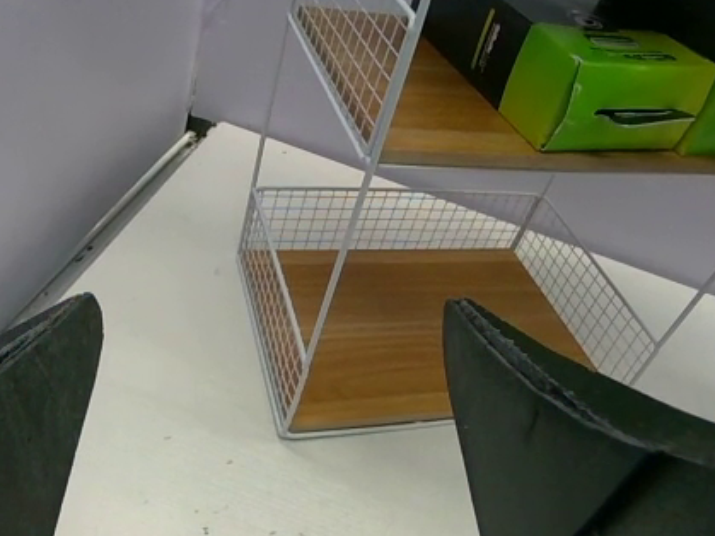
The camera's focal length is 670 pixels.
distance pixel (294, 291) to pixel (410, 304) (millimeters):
107
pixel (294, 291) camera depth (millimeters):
582
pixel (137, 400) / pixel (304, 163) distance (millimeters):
372
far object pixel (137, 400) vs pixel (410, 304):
pixel (410, 304)
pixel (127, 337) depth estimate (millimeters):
515
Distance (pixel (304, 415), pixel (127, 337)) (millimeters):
152
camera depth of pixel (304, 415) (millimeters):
493
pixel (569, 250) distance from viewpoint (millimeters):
763
